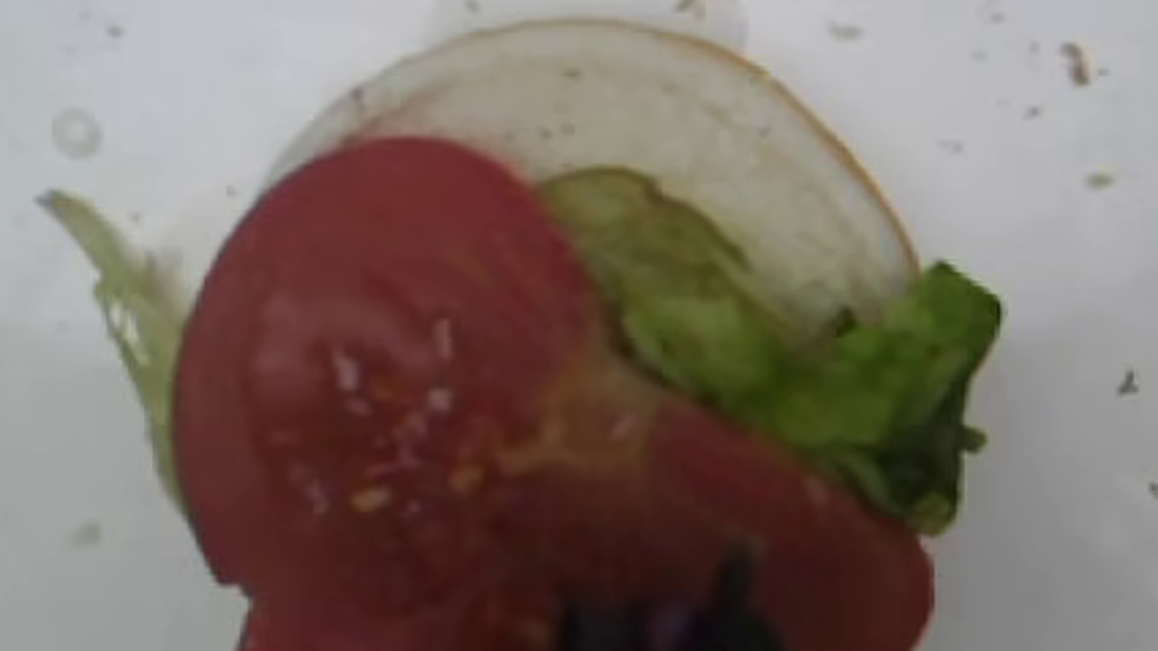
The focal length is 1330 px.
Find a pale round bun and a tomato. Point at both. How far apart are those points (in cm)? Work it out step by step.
Pale round bun: at (557, 99), depth ≈ 15.2 cm
Tomato: at (423, 448), depth ≈ 14.5 cm
Offset in the image plane ≈ 4.2 cm
Depth offset = 15.2 − 14.5 = 0.7 cm
Straight-line distance = √(offset in the image plane² + depth offset²) = √(4.2² + 0.7²) = 4.3 cm
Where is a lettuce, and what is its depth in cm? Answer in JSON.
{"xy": [859, 393], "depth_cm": 14.4}
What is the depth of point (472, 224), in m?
0.146
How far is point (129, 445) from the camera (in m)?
0.175
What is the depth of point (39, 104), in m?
0.165
